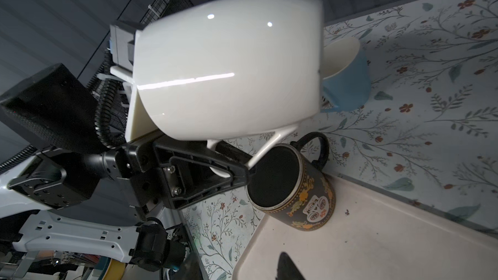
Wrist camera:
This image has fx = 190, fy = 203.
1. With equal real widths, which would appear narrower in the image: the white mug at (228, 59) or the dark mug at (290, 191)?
the dark mug
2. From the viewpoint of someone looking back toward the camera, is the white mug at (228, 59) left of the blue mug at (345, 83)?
no
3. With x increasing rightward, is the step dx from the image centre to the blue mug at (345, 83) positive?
yes
